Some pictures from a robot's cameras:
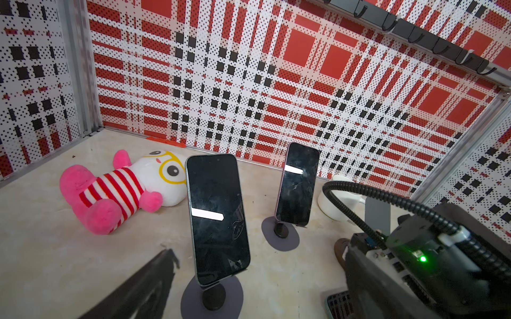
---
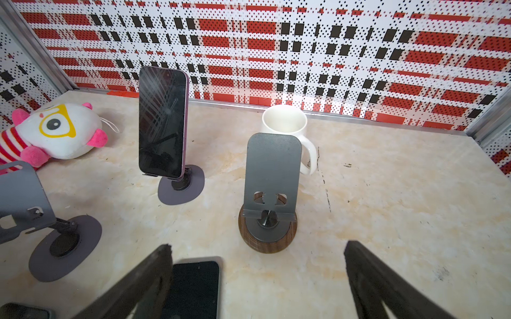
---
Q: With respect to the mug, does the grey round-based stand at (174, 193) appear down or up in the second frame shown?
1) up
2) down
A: 2) down
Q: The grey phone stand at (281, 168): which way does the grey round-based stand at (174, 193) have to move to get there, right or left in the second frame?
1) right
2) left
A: 1) right
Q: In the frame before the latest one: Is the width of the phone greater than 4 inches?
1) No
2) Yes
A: 1) No
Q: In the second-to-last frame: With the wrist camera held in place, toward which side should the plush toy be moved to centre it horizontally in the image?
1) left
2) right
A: 2) right
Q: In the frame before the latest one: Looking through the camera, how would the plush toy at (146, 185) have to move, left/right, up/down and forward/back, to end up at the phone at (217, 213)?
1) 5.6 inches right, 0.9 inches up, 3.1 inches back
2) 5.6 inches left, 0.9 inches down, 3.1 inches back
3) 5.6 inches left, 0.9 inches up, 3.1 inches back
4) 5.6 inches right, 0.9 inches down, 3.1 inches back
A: 4) 5.6 inches right, 0.9 inches down, 3.1 inches back
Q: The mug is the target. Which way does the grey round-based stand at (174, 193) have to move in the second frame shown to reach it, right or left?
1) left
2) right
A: 2) right
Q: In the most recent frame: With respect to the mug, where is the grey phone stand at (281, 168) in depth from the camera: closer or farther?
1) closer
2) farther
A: 1) closer
